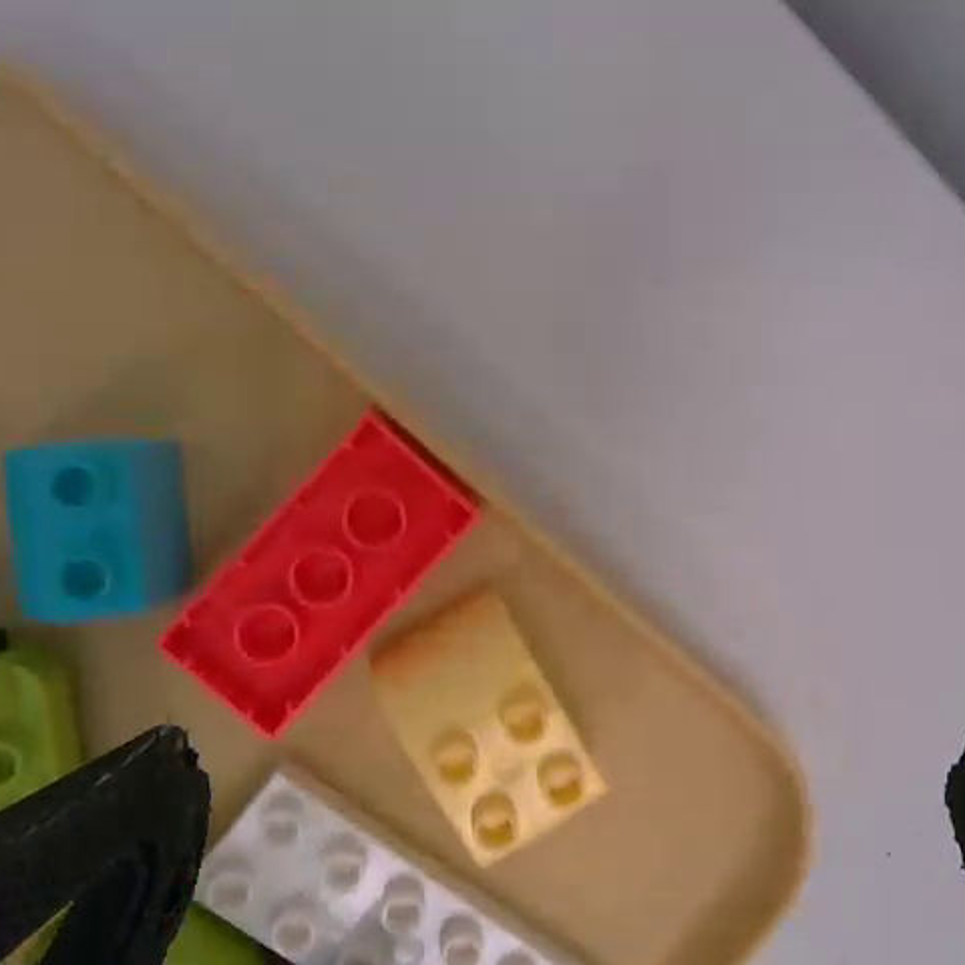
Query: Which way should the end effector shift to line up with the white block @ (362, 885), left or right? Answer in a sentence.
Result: Compared with the jaws, the white block @ (362, 885) is off to the left.
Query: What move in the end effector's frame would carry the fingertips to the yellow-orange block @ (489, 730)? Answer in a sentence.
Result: In the end effector's own frame, reaching the yellow-orange block @ (489, 730) takes a move of 0.7 in left, 2.0 in down and 2.4 in forward.
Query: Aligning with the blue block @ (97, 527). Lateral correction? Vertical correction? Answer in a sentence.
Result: The in-plane displacement between the gripper axis and the blue block @ (97, 527) amounts to 3.5 in left and 0.1 in up.
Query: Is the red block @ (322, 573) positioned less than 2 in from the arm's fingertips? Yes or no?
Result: no
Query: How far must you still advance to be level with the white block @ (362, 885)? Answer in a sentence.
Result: Along the tool axis, the white block @ (362, 885) sits beyond the tool tip by 1.8 in.
